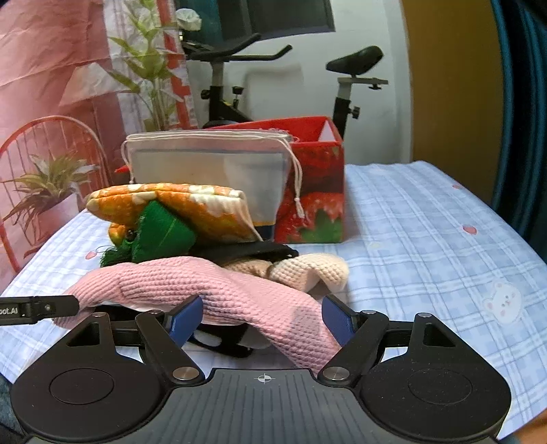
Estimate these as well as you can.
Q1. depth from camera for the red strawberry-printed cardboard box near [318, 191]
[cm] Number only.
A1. 28.3

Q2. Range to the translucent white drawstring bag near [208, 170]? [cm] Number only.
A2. 22.1

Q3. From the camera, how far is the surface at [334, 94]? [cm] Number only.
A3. 112.5

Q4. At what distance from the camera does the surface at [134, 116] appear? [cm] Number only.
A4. 75.0

